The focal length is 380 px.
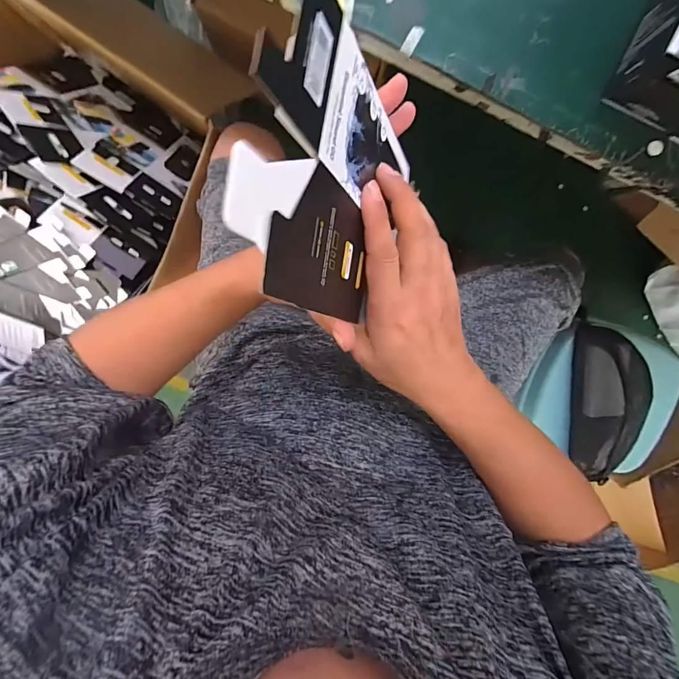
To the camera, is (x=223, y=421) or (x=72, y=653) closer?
(x=72, y=653)

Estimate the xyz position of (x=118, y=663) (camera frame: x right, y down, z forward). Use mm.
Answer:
(-89, 131, 157)

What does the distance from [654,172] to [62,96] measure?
2.742 feet

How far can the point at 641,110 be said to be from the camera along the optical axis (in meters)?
0.335

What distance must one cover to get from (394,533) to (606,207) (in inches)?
47.14

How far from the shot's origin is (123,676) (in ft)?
0.512

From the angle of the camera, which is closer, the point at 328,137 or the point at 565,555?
the point at 328,137

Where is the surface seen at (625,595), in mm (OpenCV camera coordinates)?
(219, 196, 290)

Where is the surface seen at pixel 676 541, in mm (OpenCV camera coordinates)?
(996, 596, 1117)

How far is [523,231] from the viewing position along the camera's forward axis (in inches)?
48.10

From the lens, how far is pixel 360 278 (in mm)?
255

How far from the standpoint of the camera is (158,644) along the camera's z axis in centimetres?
17.1

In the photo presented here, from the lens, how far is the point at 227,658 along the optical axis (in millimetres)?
173

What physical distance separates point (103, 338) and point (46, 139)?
17.02 inches

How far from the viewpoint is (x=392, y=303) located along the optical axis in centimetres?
25.6

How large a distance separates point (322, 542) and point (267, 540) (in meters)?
0.035

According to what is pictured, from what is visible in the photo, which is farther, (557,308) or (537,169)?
(537,169)

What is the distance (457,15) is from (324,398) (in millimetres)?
362

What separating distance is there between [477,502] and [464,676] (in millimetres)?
139

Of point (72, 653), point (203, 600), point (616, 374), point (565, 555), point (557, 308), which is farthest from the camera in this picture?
point (616, 374)

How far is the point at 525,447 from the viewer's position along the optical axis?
0.319m

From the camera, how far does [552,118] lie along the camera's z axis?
0.340 meters

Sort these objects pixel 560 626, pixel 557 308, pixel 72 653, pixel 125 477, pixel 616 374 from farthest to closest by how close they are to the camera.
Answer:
pixel 616 374 → pixel 557 308 → pixel 560 626 → pixel 125 477 → pixel 72 653
